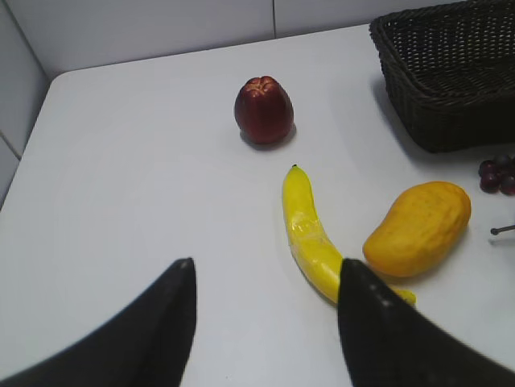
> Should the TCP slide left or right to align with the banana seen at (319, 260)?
right
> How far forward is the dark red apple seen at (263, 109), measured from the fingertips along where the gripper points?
37.4 centimetres
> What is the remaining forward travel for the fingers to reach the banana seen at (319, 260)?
21.4 centimetres
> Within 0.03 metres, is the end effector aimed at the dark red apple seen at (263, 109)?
yes
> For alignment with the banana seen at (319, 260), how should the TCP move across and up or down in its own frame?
right by 5.3 centimetres, then down by 12.7 centimetres
